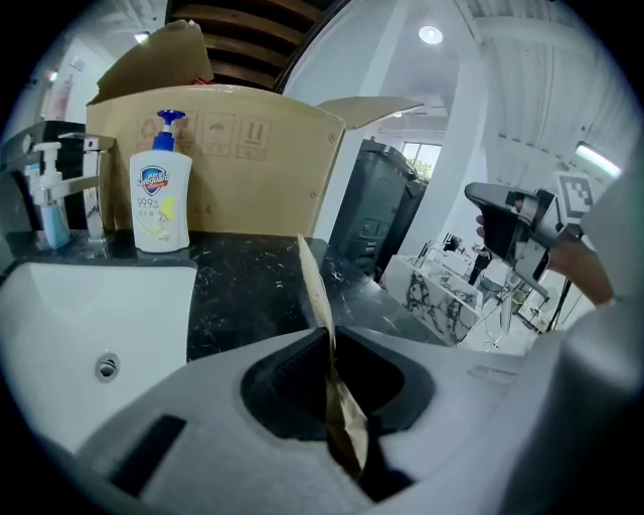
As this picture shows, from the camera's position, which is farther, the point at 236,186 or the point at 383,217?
the point at 383,217

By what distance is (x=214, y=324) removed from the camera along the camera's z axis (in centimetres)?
11.8

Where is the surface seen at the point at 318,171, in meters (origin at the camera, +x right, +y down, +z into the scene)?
(-0.016, -0.174, 0.291)

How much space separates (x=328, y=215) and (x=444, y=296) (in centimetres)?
58.1

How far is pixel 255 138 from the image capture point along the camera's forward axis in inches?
7.80

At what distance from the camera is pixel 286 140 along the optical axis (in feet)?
0.729

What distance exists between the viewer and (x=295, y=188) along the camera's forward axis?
293 millimetres

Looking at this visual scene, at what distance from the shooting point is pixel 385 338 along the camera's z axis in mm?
84

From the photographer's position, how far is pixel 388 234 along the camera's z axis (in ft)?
4.248

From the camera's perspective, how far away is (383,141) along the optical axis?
4.729 m

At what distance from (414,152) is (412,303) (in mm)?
5791

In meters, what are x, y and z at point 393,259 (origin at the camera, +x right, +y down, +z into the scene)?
(0.334, 0.017, 0.712)

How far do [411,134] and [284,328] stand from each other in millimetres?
6365

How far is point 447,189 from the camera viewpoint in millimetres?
864

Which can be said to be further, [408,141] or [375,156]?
[408,141]

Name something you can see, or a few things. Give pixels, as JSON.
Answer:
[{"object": "packet", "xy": [314, 288]}]

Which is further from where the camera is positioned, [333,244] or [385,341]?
[333,244]

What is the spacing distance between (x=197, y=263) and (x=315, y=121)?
0.300 metres
